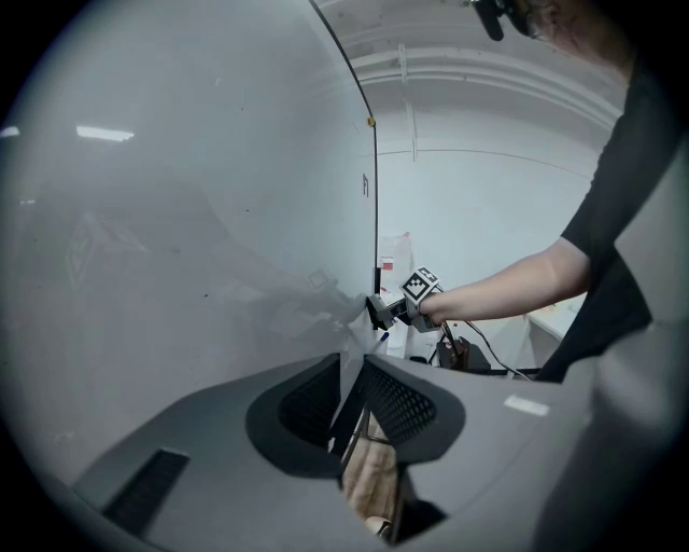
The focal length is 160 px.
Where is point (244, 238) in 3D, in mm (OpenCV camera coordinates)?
(-77, -28, 111)

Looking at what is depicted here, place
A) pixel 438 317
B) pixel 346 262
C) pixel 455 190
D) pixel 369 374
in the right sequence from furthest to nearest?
pixel 455 190
pixel 438 317
pixel 346 262
pixel 369 374

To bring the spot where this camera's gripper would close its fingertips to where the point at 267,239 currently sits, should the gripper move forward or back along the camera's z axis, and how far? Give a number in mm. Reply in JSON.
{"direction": "forward", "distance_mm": 23}

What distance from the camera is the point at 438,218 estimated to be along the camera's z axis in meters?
1.270

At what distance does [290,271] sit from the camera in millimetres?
165

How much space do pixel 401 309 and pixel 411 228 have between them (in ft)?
3.806

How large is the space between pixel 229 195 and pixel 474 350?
1717 millimetres

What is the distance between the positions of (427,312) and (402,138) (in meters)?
1.720

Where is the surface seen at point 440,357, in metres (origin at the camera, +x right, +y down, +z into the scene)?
(0.769, 0.667, 1.133)

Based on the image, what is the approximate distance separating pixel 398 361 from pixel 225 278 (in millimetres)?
129

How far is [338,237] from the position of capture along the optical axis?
0.276m

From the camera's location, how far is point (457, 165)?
3.719 ft

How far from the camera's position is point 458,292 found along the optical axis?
0.328 meters

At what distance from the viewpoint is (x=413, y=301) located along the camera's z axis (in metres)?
0.387

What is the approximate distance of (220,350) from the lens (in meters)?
0.091

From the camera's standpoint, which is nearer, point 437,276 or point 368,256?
point 368,256

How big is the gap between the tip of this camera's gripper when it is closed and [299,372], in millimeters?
44

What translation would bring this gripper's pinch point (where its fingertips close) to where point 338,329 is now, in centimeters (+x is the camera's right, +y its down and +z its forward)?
(-2.2, 4.8, 18.7)

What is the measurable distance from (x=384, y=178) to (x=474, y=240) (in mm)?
987

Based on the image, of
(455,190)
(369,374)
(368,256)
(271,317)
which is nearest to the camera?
(369,374)

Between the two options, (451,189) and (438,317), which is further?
(451,189)

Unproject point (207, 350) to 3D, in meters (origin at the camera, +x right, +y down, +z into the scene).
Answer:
(-0.092, 0.050, 0.082)

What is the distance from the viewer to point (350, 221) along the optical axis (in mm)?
326

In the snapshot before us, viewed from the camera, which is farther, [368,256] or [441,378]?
[368,256]

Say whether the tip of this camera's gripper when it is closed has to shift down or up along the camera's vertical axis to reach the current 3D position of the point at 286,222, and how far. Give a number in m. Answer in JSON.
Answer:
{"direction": "up", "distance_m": 0.107}

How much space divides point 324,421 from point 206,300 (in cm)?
11.0

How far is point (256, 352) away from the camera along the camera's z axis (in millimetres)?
124
